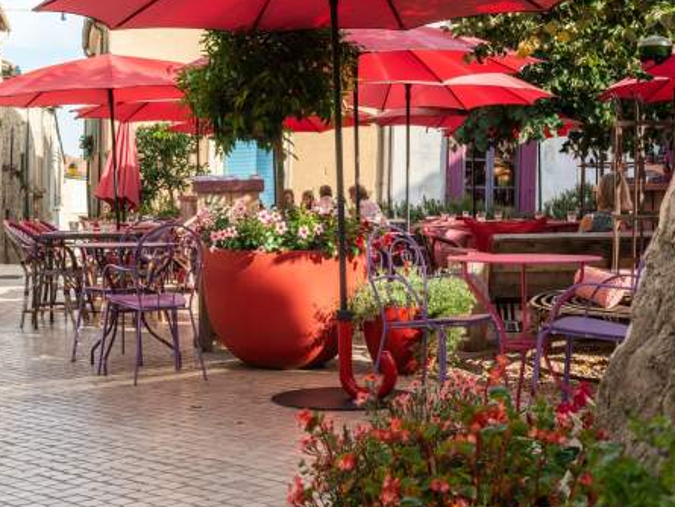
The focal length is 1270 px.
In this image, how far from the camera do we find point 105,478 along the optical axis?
5.07 metres

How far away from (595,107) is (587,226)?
4610 mm

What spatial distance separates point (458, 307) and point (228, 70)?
2.29m

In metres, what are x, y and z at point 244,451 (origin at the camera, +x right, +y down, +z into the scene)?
(-0.41, 0.88, 5.64)

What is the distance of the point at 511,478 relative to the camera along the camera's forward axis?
2777 mm

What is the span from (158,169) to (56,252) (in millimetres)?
9578

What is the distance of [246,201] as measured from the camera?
8.73 metres

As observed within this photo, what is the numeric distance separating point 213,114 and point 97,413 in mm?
2905

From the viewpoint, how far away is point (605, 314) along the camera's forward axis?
673cm

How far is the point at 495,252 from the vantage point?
944cm

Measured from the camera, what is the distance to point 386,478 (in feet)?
9.13

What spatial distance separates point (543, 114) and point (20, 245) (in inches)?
286

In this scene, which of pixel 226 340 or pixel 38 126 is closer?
pixel 226 340

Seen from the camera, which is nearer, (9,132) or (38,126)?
(9,132)

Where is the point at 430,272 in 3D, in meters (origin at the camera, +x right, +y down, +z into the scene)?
(0.80, 0.16, 10.97)

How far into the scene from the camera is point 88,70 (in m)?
11.4

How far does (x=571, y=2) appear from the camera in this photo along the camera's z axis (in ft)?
27.8

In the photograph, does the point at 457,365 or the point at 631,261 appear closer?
the point at 457,365

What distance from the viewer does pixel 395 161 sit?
2230cm

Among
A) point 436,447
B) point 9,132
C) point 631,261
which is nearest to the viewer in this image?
point 436,447

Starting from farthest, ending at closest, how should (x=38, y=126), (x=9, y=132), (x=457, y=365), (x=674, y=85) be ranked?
(x=38, y=126) > (x=9, y=132) > (x=674, y=85) > (x=457, y=365)

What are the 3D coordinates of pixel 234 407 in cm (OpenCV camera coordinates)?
(-56, 84, 687)

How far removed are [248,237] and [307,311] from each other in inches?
23.9
